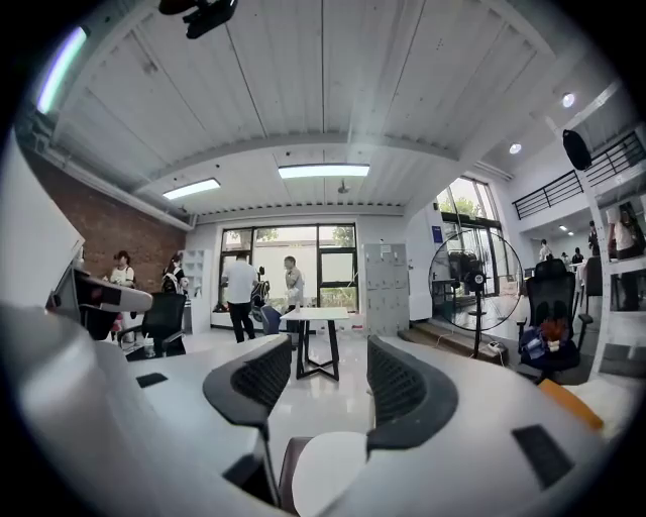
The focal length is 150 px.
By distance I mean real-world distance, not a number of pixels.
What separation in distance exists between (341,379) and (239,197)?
3.867m

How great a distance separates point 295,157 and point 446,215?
4847 millimetres

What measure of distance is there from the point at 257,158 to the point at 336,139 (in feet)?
4.143

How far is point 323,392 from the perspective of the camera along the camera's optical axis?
4.263 ft

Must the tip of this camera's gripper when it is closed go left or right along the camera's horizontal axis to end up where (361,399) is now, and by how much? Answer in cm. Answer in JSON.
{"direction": "right", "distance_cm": 32.8}

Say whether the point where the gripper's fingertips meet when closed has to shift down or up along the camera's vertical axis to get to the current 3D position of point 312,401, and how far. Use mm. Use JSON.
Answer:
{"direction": "down", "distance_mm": 1317}

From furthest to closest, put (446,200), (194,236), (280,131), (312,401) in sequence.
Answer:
(446,200)
(194,236)
(280,131)
(312,401)

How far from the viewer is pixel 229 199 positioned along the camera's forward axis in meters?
3.054

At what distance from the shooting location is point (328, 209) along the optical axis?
144.76 inches

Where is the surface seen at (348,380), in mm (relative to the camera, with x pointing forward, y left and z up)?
(1513, -235, -1422)

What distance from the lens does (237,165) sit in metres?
2.098

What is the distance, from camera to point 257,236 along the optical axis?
3959 mm

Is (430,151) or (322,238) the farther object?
(322,238)

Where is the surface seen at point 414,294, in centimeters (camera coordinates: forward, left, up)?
(303.9, -186.4, -76.9)

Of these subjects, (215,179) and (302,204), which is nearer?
(215,179)

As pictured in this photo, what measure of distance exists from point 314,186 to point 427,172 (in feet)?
7.339

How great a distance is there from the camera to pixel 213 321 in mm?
3227

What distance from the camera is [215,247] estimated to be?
3603 mm

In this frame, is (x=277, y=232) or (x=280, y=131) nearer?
(x=280, y=131)

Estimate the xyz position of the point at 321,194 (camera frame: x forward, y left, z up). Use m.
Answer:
(3.217, 0.158, 1.425)

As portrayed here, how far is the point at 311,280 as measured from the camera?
3.862m

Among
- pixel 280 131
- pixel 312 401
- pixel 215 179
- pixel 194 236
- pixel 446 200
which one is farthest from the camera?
pixel 446 200

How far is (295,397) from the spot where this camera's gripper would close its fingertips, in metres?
1.753

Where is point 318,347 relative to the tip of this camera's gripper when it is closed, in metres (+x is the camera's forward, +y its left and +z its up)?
(2.426, 0.177, -1.550)

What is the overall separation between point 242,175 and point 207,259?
239.9cm

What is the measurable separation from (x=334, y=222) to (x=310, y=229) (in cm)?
67.3

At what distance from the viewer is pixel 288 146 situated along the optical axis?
168.4 centimetres
